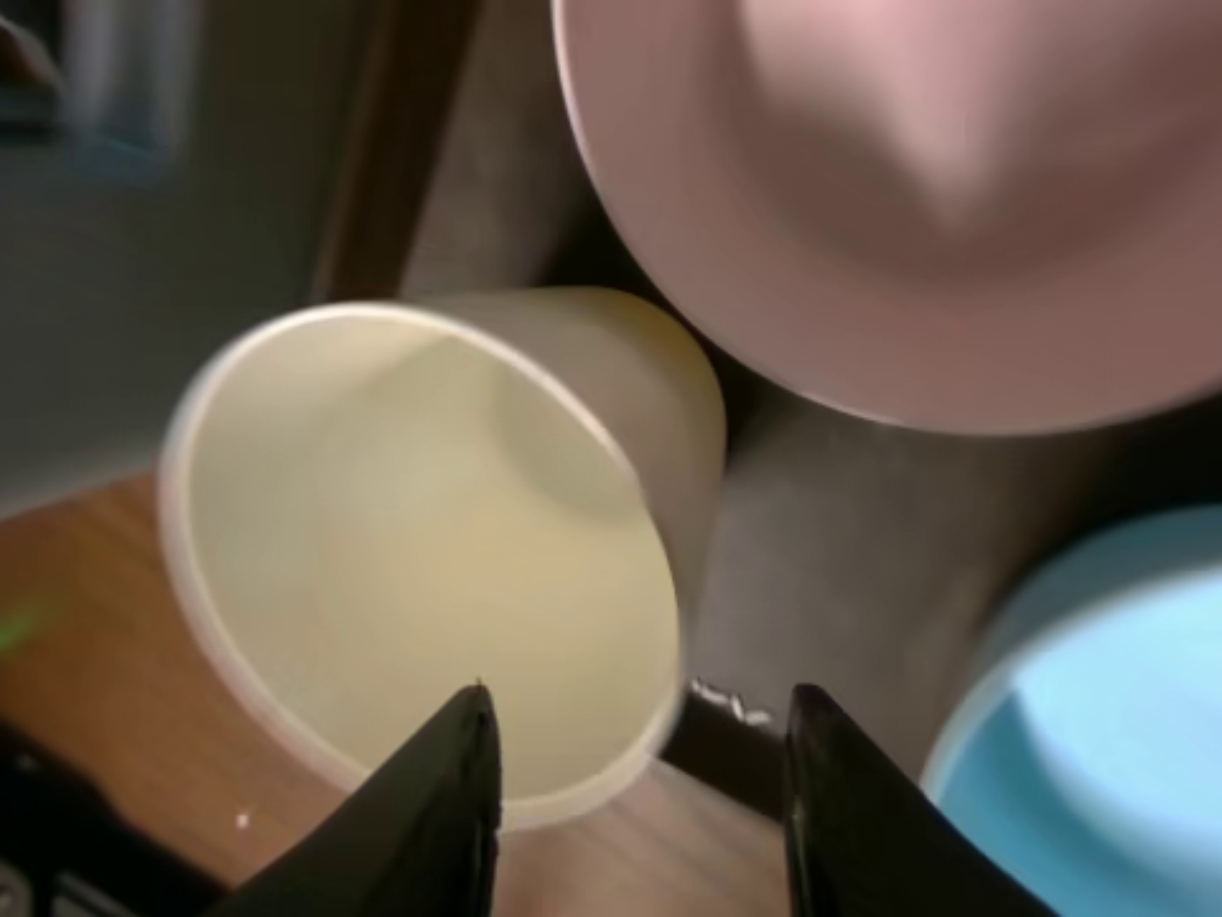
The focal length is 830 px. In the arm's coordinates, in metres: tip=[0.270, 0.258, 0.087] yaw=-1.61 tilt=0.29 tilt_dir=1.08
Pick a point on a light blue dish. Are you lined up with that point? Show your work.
Light blue dish: at (1190, 765)
Spot straight below the gripper: (666, 673)
Gap right in the picture ~ 0.097 m
Gap up in the picture ~ -0.053 m
Picture right, in the arm's axes = (cos(yaw), sin(yaw)) = (cos(-1.61), sin(-1.61)) = (-0.039, -0.999)
Picture up, in the arm's axes = (-sin(yaw), cos(yaw)) = (0.999, -0.039)
Move = gap right * picture right + gap up * picture up = 0.097 * (-0.039, -0.999) + (-0.053) * (0.999, -0.039) = (-0.057, -0.095) m
Target = tip + move = (0.270, 0.258) + (-0.057, -0.095) = (0.213, 0.163) m
Length of the move = sqrt((-0.057)**2 + (-0.095)**2) = 0.111 m
Lined up (within 0.02 m)? 0.111 >= 0.02, so no
